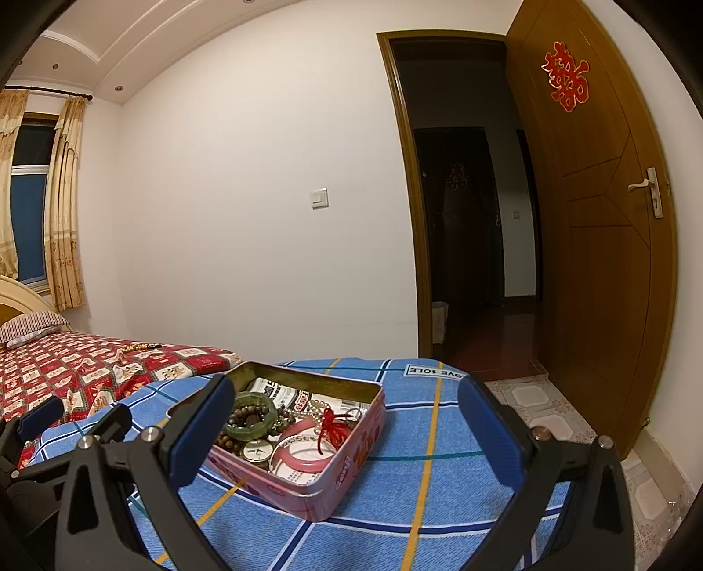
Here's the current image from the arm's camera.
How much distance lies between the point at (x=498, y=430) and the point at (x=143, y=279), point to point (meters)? 2.237 meters.
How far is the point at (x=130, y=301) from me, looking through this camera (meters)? 1.742 meters.
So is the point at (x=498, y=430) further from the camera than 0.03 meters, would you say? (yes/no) Yes.
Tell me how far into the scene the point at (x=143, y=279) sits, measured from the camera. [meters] 1.646 meters.
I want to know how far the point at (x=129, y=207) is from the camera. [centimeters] 155.4 centimeters.
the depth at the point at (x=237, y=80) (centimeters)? 117.9 centimeters.
